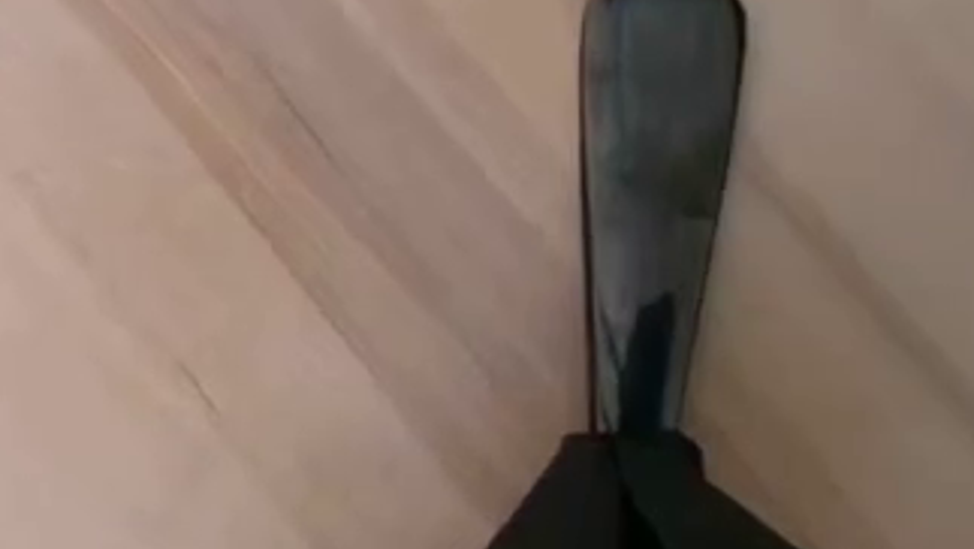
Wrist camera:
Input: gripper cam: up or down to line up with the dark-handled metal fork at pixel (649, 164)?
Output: Up from the camera's view.
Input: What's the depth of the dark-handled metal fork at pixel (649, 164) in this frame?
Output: Close to 10 centimeters.
